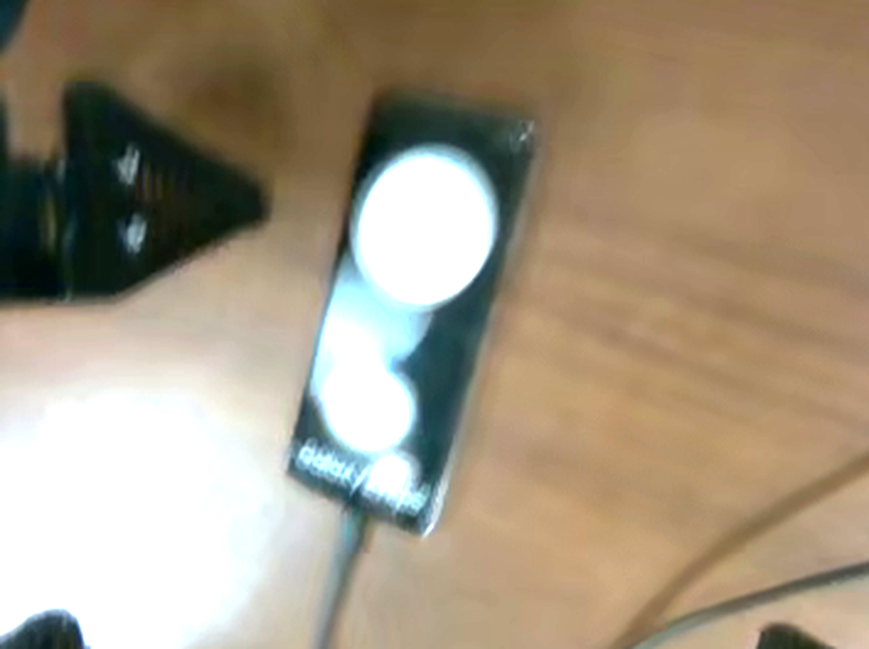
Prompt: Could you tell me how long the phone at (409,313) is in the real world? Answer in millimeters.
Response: 165mm

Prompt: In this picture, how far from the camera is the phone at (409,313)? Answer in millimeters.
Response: 317mm

